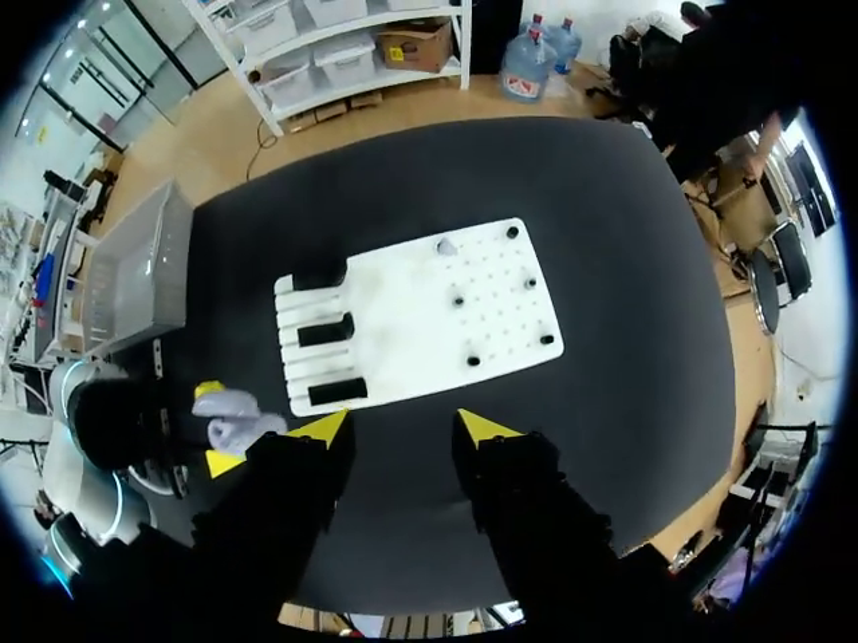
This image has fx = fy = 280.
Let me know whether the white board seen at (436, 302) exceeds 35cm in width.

Nope

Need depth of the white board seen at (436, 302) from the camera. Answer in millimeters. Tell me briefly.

Along the camera's viewing axis, the white board seen at (436, 302) is 286mm out.

